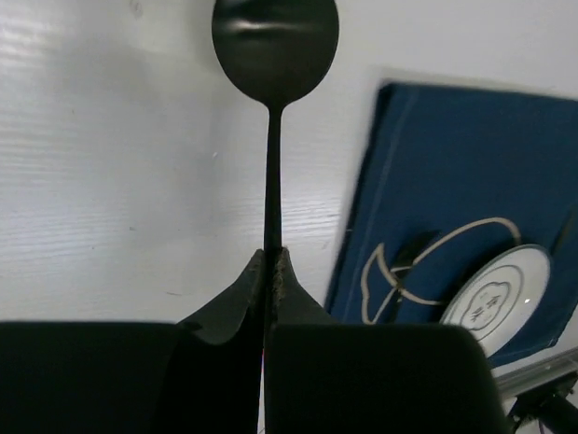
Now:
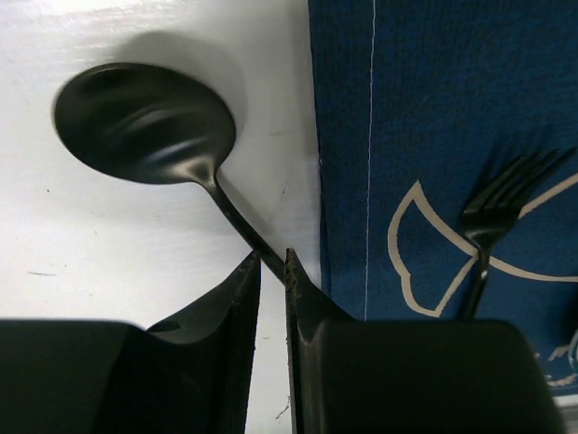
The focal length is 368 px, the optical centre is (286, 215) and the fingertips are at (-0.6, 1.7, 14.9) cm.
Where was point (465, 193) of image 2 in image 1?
[395, 251]
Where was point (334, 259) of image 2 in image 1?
[339, 287]
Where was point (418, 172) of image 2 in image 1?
[383, 238]
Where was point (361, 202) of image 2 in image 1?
[359, 251]
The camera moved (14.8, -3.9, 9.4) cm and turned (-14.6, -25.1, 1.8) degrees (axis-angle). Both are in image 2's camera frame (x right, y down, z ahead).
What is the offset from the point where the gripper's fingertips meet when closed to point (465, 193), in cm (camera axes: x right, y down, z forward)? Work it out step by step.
Same point in image 1: (395, 251)
Lens distortion: small
Without the rotation = (395, 251) rotated by (14.6, 25.1, -1.8) degrees = (616, 144)
Shift in x = 616 - 465 = 151 px
Pixels from centre = 616 - 286 = 330 px
Depth = (focal length * move right - pixels from centre * move ahead) / shift = (368 * 14.8 - 330 * 9.4) / 151 = (5446.4 - 3102) / 151 = 2344.4 / 151 = 15.5 cm
Right of the camera = (x - centre x) * depth / focal length = (465 - 286) * 15.5 / 368 = 7.5 cm
Down from the camera = (y - centre y) * depth / focal length = (193 - 215) * 15.5 / 368 = -0.9 cm
Offset = (right, down, depth) - fingertips = (7.5, -0.9, 15.5) - (-0.6, 1.7, 14.9) = (8.1, -2.6, 0.6) cm
Is that point where the fingertips would close? no
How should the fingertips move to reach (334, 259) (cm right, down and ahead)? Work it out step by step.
Same point in image 1: (339, 287)
Lens distortion: small
Without the rotation = (339, 287) rotated by (14.6, 25.1, -1.8) degrees = (527, 190)
Shift in x = 527 - 334 = 193 px
Pixels from centre = 527 - 286 = 241 px
Depth = (focal length * move right - pixels from centre * move ahead) / shift = (368 * 14.8 - 241 * 9.4) / 193 = (5446.4 - 2265.4) / 193 = 3181 / 193 = 16.5 cm
Right of the camera = (x - centre x) * depth / focal length = (334 - 286) * 16.5 / 368 = 2.2 cm
Down from the camera = (y - centre y) * depth / focal length = (259 - 215) * 16.5 / 368 = 2.0 cm
Offset = (right, down, depth) - fingertips = (2.2, 2.0, 16.5) - (-0.6, 1.7, 14.9) = (2.8, 0.3, 1.6) cm
Is that point where the fingertips would close? maybe
